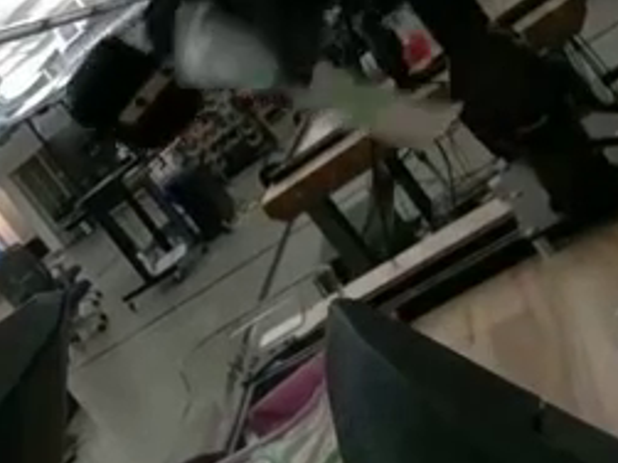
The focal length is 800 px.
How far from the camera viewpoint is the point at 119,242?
5.456 metres

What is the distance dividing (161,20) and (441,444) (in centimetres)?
29.7

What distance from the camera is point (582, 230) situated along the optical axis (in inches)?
29.93

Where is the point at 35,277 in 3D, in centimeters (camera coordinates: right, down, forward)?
(-187.7, 31.8, 526.8)

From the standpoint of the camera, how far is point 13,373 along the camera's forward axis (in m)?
0.076

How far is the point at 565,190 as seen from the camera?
75.0 centimetres

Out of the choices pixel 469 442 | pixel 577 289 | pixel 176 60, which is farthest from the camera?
pixel 577 289

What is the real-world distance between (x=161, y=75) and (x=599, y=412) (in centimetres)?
34.5

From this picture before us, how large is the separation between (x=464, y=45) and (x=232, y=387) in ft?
1.499

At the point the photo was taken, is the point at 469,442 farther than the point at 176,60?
No

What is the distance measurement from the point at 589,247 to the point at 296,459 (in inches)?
11.89

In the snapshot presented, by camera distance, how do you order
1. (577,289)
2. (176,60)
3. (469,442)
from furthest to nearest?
(577,289), (176,60), (469,442)

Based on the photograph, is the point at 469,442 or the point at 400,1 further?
the point at 400,1

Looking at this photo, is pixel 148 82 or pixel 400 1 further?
pixel 400 1

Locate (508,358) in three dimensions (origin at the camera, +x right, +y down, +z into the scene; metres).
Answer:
(0.144, 0.094, 0.645)

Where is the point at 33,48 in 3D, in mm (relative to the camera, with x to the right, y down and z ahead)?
(-1994, -1337, 5501)

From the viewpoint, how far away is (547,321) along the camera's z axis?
657 millimetres

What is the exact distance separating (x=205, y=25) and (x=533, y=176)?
0.513m

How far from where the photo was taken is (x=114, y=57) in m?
0.355

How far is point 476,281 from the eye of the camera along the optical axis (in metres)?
0.814

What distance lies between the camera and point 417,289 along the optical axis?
32.79 inches

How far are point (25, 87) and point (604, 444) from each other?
5885mm

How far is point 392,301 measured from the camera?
2.715ft
